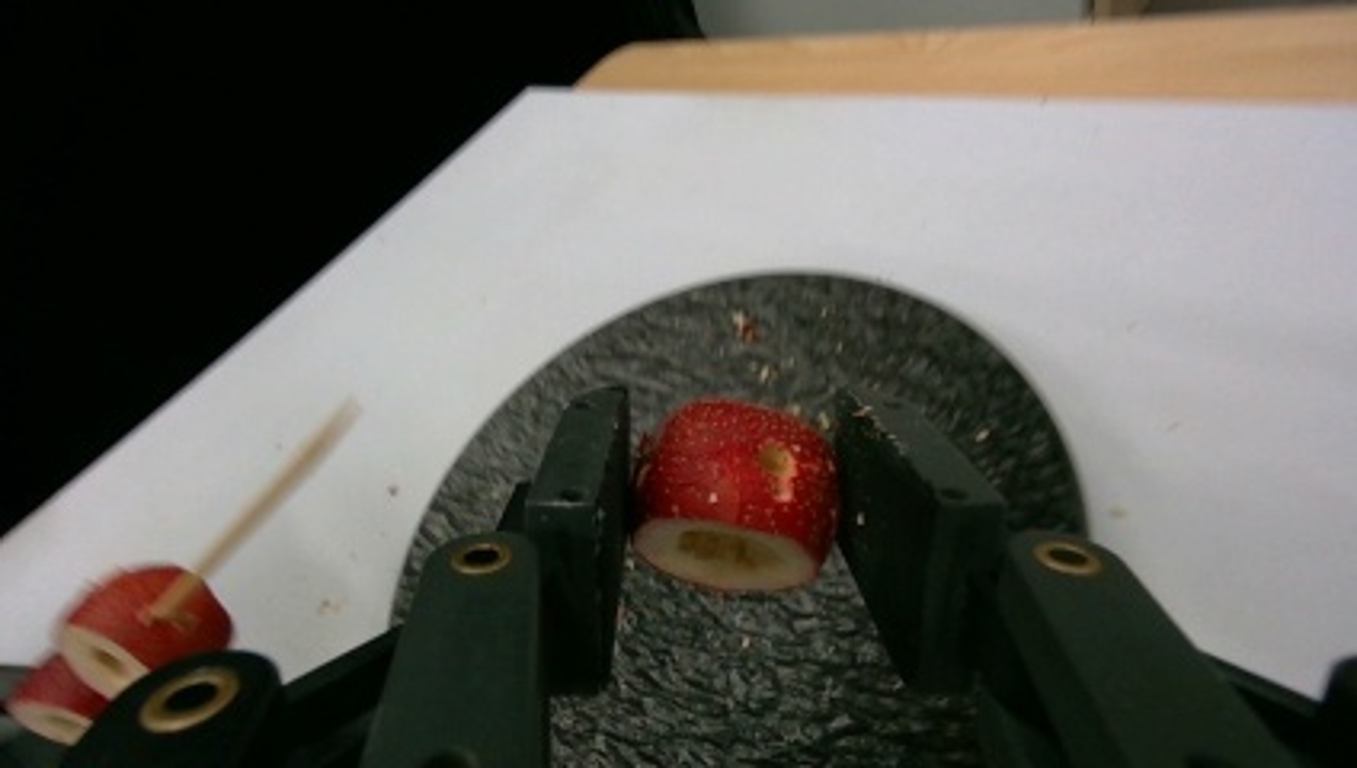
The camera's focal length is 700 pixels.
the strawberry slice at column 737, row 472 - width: 0.026 meters
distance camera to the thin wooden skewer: 0.361 meters
